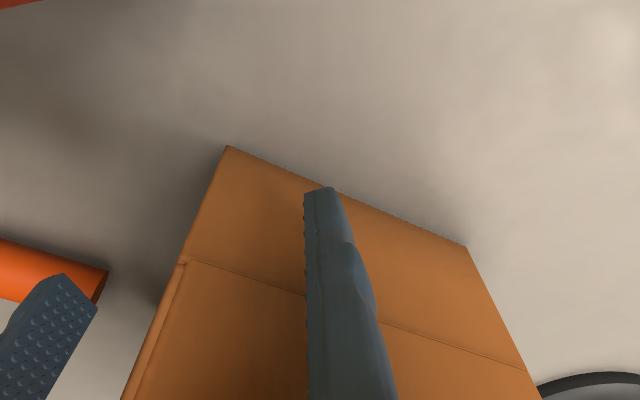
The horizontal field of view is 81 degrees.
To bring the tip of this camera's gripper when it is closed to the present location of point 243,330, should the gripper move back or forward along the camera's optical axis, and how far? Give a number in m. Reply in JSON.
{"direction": "back", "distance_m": 0.030}

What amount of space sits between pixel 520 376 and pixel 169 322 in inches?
5.36

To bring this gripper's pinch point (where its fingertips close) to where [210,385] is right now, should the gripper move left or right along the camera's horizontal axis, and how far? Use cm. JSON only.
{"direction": "left", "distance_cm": 2.3}

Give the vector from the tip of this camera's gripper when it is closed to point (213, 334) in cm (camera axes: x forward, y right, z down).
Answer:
(-3.6, -2.6, 3.0)

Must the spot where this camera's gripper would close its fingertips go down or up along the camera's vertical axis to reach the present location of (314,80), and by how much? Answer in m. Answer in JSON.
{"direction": "up", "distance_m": 0.060}

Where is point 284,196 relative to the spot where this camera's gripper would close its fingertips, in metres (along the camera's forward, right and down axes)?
(0.036, -0.013, -0.008)

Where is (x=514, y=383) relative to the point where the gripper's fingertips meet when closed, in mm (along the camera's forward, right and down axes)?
(9, 78, 64)

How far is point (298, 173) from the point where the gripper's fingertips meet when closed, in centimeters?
6.2

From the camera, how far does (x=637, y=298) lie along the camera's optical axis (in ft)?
0.833

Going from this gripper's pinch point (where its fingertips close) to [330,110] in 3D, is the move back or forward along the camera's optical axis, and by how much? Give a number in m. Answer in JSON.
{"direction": "forward", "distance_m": 0.039}

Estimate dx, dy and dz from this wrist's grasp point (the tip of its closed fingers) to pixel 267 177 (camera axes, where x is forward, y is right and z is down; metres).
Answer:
(0.041, -0.022, -0.017)

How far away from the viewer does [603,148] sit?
18.9cm

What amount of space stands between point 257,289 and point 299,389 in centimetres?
3.3

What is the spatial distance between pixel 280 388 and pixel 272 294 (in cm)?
3.0

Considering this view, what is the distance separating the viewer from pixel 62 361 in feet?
0.432

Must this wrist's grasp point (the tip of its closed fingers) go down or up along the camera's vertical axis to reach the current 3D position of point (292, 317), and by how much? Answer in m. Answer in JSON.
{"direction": "down", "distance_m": 0.030}

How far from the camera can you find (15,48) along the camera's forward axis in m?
0.158

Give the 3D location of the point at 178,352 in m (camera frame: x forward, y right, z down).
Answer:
(0.093, -0.035, 0.038)

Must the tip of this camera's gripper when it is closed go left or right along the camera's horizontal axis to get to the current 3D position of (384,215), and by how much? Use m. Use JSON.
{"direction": "right", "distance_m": 0.038}

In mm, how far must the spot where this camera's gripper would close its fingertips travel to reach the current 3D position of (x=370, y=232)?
56
